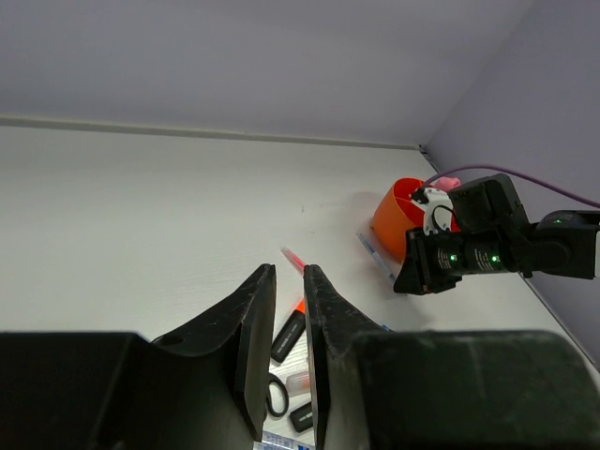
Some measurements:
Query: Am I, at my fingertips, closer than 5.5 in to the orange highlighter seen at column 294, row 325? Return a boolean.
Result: False
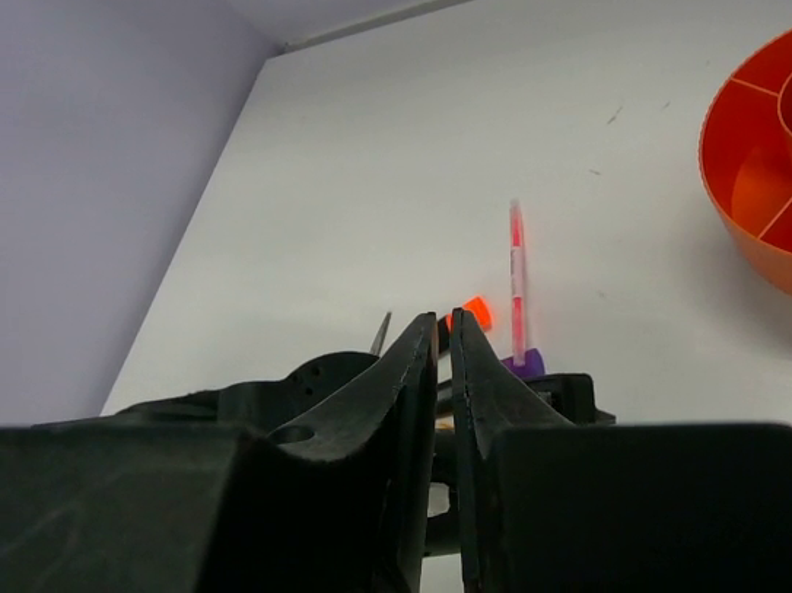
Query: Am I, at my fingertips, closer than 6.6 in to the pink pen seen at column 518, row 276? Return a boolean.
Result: False
